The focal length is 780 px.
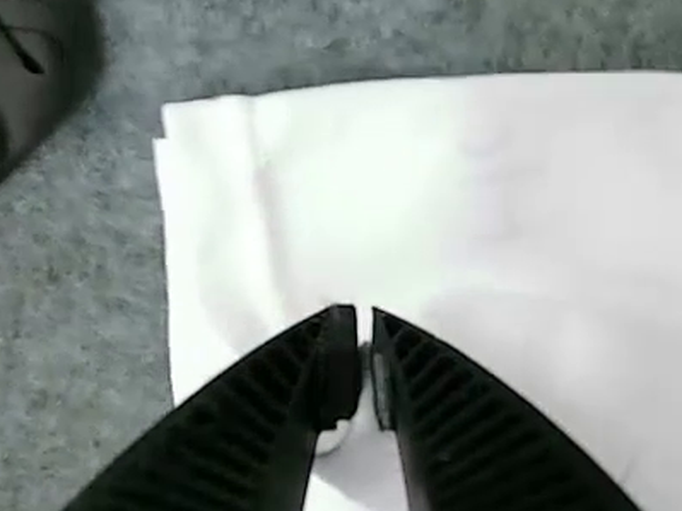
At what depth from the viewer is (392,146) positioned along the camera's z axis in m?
0.170

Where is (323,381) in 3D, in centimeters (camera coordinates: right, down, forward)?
(-0.3, 1.9, 12.0)

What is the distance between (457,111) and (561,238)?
0.036m

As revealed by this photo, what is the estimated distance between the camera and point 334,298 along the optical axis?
174mm

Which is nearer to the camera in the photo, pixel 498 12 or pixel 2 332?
pixel 498 12

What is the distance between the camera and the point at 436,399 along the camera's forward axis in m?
0.108

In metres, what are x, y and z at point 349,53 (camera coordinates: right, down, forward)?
(0.002, -0.045, 0.170)

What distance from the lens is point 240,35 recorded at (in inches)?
6.76

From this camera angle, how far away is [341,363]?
0.124m

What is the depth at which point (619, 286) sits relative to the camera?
0.552 feet

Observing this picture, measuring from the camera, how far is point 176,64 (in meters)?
0.175

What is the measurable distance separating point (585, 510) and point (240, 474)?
0.039 metres

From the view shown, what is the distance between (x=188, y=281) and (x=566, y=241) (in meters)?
0.085

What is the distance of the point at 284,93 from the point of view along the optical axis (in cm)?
17.6

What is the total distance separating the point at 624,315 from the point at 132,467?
0.114 m

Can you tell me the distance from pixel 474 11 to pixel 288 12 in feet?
0.134

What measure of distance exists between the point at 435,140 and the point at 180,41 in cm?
6.1

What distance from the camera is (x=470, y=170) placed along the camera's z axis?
0.168m

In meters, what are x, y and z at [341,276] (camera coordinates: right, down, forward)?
(0.000, 0.005, 0.174)
